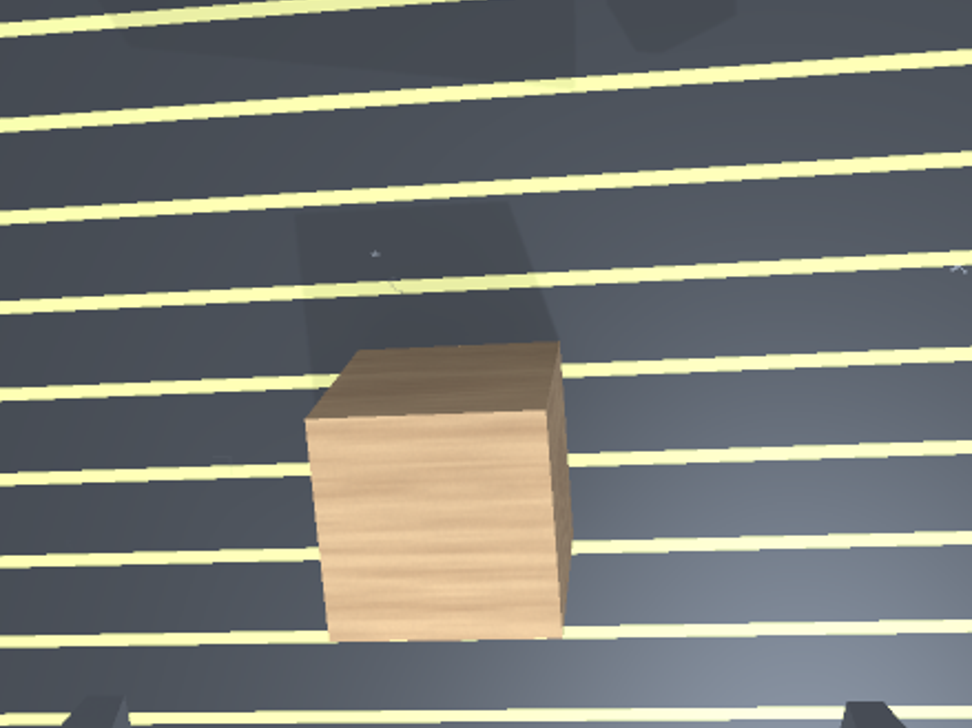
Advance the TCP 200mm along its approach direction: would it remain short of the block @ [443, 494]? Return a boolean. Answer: False
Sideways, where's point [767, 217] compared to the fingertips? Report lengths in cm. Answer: 5.6cm to the right.
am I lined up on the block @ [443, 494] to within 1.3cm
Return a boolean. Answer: False
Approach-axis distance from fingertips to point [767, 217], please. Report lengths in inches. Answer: 4.6in.
